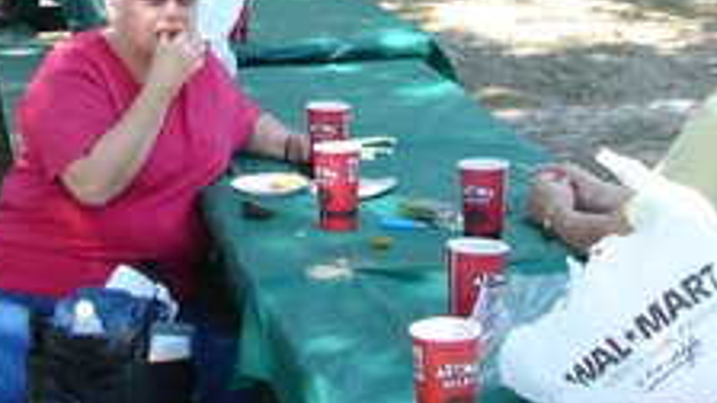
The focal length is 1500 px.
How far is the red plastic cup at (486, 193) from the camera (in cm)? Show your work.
Endpoints: (483, 158), (483, 237)
Real size ≈ 16.6 cm
Size in pixels = 237 - 158 = 79 px
Depth = focal length × real size / size in pixels = 1500 × 16.6 / 79 = 315.2 cm
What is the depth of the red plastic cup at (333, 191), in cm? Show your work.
Endpoints: (336, 140), (336, 231)
Real size ≈ 19.8 cm
Size in pixels = 231 - 140 = 91 px
Depth = focal length × real size / size in pixels = 1500 × 19.8 / 91 = 326.4 cm
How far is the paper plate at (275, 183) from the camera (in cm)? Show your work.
Endpoints: (230, 185), (311, 182)
Real size ≈ 19.4 cm
Size in pixels = √((311 - 230)² + (185 - 182)²) = 81 px
Depth = focal length × real size / size in pixels = 1500 × 19.4 / 81 = 359.3 cm
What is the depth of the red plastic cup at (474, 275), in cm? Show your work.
Endpoints: (469, 237), (469, 316)
Real size ≈ 14.0 cm
Size in pixels = 316 - 237 = 79 px
Depth = focal length × real size / size in pixels = 1500 × 14.0 / 79 = 265.8 cm
